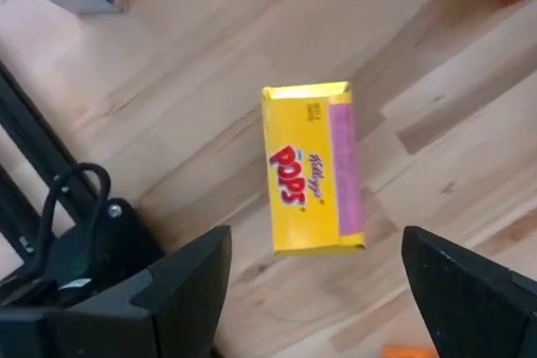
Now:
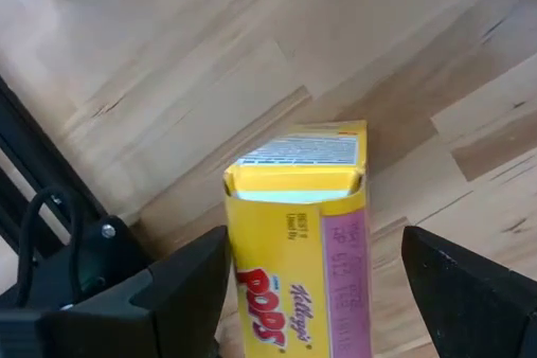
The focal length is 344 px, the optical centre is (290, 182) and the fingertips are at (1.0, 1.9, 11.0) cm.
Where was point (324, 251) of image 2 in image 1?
[331, 128]
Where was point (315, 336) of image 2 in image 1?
[325, 192]
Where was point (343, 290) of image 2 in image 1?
[343, 157]
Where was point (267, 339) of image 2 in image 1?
[292, 202]
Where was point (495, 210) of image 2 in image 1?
[432, 176]
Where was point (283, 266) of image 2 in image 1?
[304, 143]
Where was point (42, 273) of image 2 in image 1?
[59, 247]
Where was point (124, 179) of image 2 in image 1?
[129, 168]
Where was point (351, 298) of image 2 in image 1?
[350, 166]
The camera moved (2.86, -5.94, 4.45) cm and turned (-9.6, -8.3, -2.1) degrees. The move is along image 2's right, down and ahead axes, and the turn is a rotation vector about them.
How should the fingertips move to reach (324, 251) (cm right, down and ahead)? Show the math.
In image 1: (331, 128)
Lens distortion: small
With the camera's turn undone = (331, 128) rotated by (9.6, 8.3, 2.1) degrees = (389, 67)
Shift in y = 67 − 251 = -184 px
Pixels from centre = 67 − 182 = -115 px
Depth = (focal length × move down − pixels from centre × move ahead) / shift = (344 × (-5.94) − (-115) × 4.45) / (-184) = (-2043.36 − (-511.75)) / (-184) = -1531.61 / (-184) = 8.3 cm
Right of the camera = (x − centre x) × depth / focal length = (324 − 290) × 8.3 / 344 = 0.8 cm
Down from the camera = (y − centre y) × depth / focal length = (251 − 182) × 8.3 / 344 = 1.7 cm
Offset = (right, down, depth) − fingertips = (0.8, 1.7, 8.3) − (1.0, 1.9, 11.0) = (-0.2, -0.2, -2.7) cm
Between the fingers? maybe
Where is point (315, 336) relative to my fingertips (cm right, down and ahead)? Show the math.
In image 1: (325, 192)
Lens distortion: small
With the camera's turn undone = (325, 192) rotated by (9.6, 8.3, 2.1) degrees = (378, 136)
Shift in y = 136 − 336 = -200 px
Pixels from centre = 136 − 182 = -46 px
Depth = (focal length × move down − pixels from centre × move ahead) / shift = (344 × (-5.94) − (-46) × 4.45) / (-200) = (-2043.36 − (-204.7)) / (-200) = -1838.66 / (-200) = 9.2 cm
Right of the camera = (x − centre x) × depth / focal length = (315 − 290) × 9.2 / 344 = 0.7 cm
Down from the camera = (y − centre y) × depth / focal length = (336 − 182) × 9.2 / 344 = 4.1 cm
Offset = (right, down, depth) − fingertips = (0.7, 4.1, 9.2) − (1.0, 1.9, 11.0) = (-0.3, 2.2, -1.8) cm
Between the fingers? maybe
